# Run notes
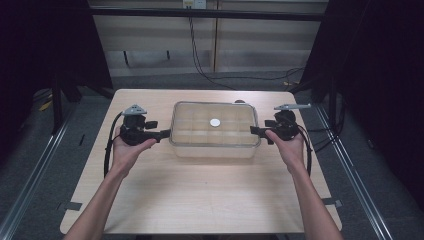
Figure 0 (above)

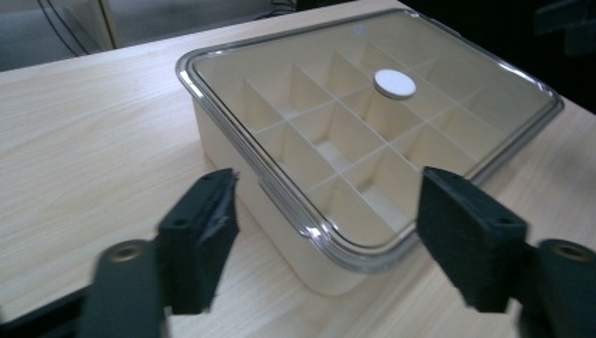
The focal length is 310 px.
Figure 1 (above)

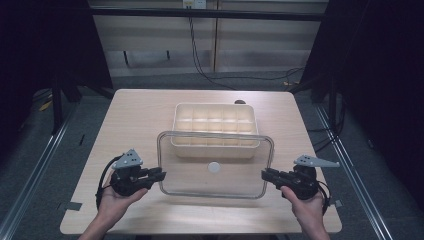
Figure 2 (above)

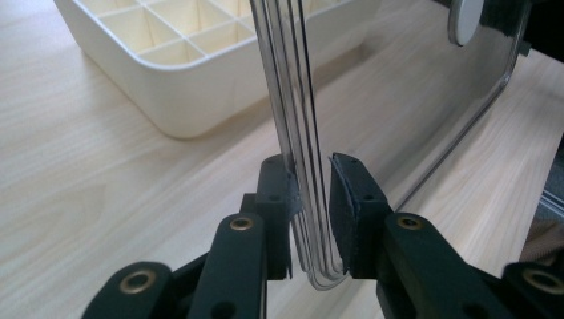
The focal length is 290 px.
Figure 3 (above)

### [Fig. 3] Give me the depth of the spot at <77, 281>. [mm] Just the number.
170

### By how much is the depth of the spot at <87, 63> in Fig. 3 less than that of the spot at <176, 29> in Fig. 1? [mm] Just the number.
1308

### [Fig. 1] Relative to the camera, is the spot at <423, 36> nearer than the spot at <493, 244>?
No.

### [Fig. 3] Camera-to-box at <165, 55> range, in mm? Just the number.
237

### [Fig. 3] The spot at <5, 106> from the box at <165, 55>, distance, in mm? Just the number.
136

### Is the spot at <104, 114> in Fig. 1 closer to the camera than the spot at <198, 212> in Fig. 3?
No.

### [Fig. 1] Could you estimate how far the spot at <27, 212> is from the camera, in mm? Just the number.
217

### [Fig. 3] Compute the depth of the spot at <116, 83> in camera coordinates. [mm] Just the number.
255

